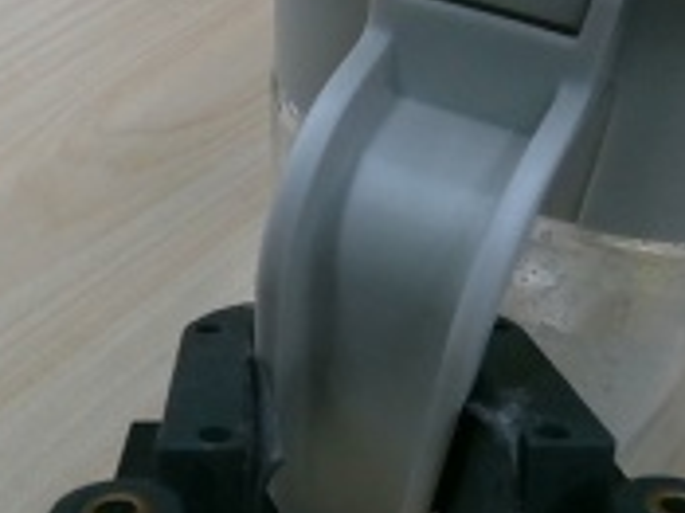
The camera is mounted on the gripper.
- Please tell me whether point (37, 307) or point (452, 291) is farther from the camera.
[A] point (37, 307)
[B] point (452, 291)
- A
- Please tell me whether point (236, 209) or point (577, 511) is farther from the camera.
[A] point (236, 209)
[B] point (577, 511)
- A
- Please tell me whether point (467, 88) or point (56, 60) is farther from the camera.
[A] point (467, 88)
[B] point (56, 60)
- B
